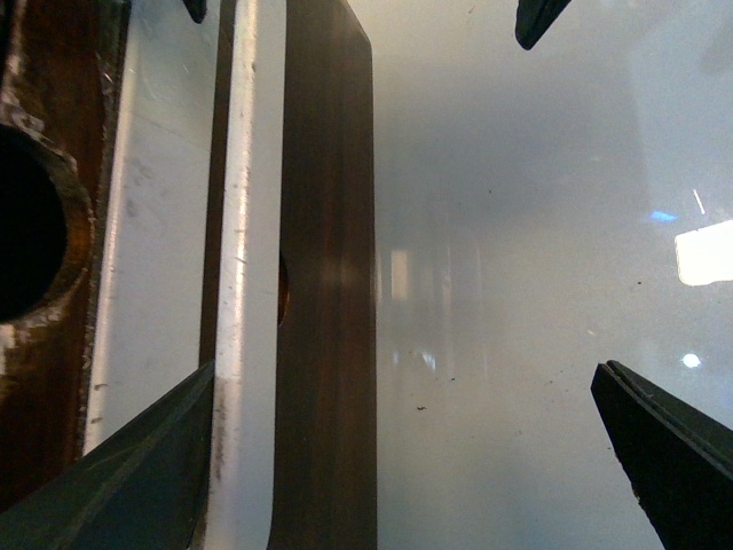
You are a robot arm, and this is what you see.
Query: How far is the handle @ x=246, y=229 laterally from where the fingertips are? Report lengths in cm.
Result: left by 3.5
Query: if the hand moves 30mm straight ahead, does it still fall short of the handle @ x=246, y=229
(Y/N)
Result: N
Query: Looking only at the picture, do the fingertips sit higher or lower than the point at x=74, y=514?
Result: higher
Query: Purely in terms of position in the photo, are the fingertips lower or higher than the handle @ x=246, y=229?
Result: lower
